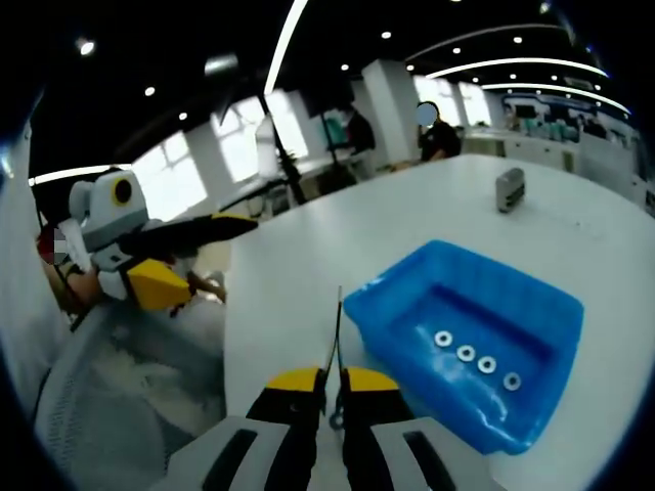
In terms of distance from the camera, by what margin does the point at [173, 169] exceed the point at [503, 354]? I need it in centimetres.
292.3 centimetres
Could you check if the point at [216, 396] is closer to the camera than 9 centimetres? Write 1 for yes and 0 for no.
0
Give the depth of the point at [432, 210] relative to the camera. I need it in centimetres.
39.7 centimetres
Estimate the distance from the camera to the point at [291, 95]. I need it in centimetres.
321.6 centimetres
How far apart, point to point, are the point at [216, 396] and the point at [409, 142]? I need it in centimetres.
398.2 centimetres
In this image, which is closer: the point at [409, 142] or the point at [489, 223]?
The point at [489, 223]
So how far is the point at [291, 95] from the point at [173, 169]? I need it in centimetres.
264.0 centimetres
